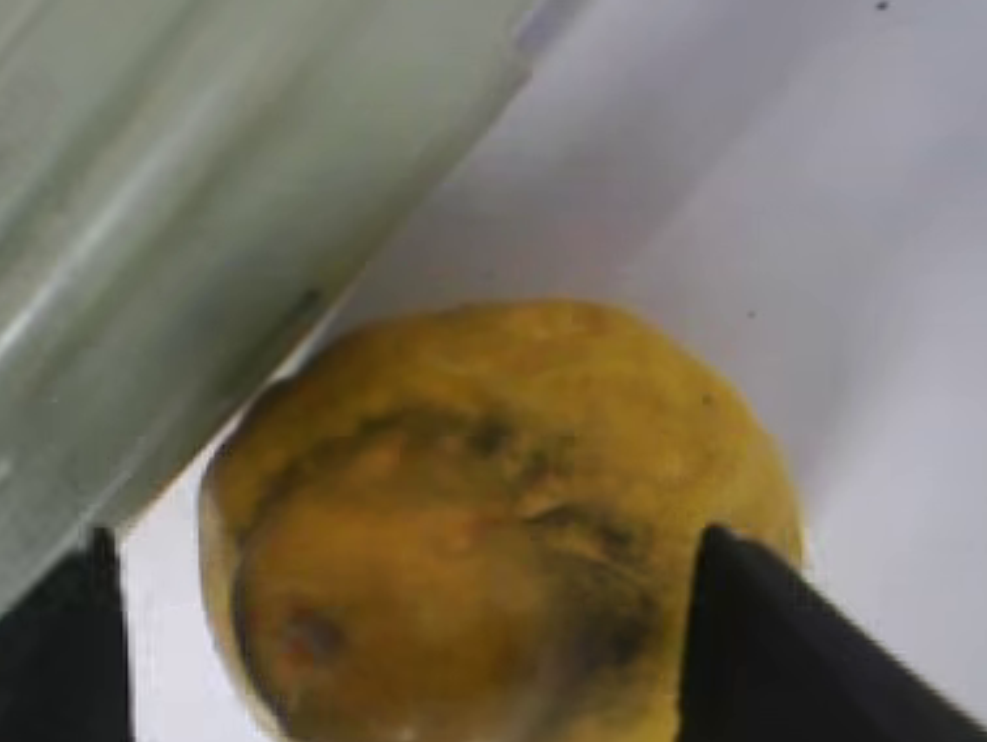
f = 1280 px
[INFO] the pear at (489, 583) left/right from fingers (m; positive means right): +0.008
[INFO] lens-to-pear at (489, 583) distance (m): 0.122
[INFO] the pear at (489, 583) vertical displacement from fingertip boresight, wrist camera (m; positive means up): +0.003
